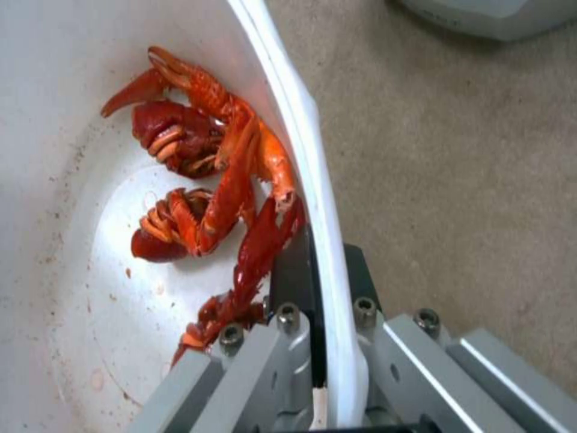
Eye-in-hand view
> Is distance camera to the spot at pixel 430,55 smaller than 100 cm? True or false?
true
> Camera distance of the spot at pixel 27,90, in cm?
about 17.5 cm
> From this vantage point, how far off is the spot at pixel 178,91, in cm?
about 18.3 cm
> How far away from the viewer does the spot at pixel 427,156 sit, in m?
about 0.632 m
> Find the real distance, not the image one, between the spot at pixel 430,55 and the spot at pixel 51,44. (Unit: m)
about 0.659 m
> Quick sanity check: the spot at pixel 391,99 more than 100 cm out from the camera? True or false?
false
